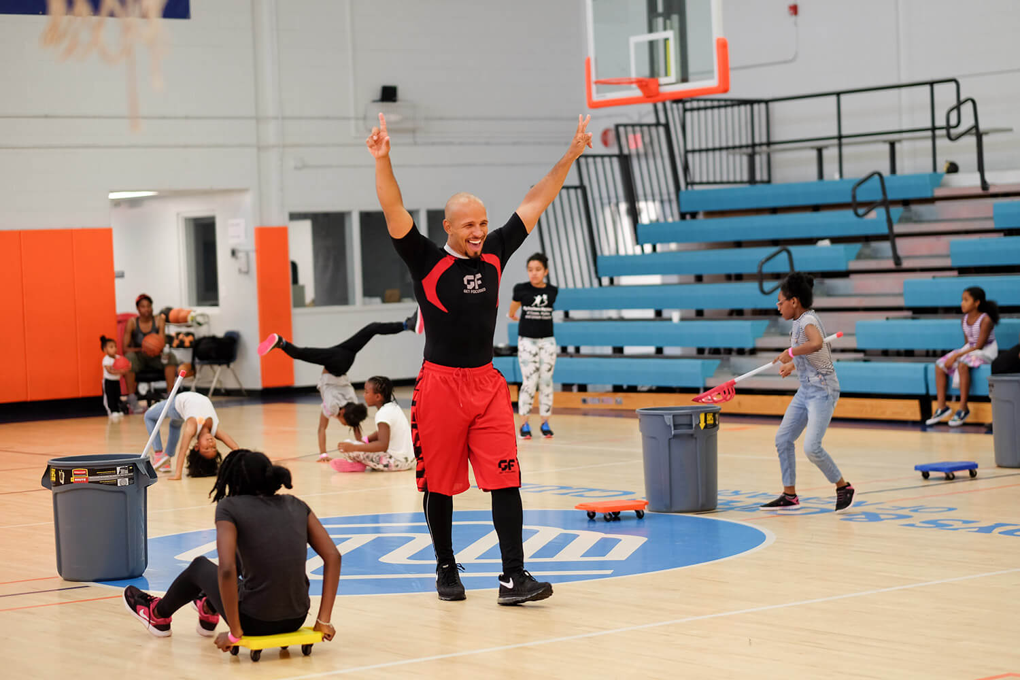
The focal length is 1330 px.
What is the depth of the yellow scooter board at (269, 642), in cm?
542.2
